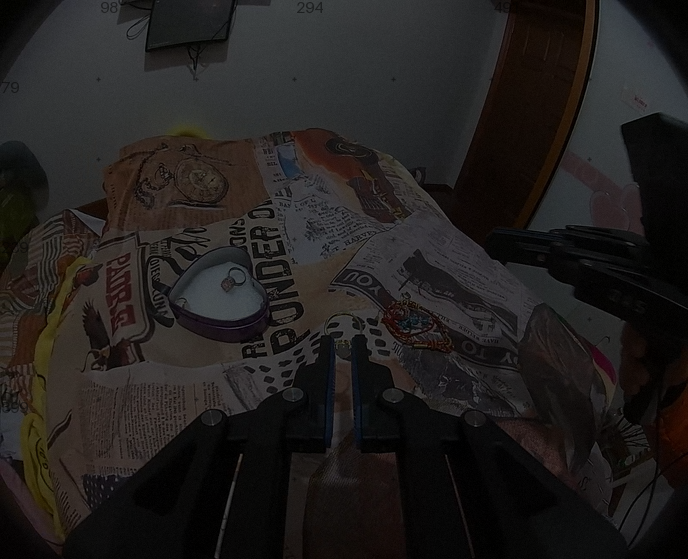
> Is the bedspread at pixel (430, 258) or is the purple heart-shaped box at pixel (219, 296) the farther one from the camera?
bedspread
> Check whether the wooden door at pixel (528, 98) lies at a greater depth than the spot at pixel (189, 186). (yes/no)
Yes
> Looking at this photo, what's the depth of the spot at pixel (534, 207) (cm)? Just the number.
100.3
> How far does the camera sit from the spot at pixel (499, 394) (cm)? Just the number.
16.8
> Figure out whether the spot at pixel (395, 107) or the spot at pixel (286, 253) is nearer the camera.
spot at pixel (286, 253)
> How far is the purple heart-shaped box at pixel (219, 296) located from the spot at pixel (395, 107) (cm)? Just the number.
171.8
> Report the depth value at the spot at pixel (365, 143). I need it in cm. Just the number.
157.0
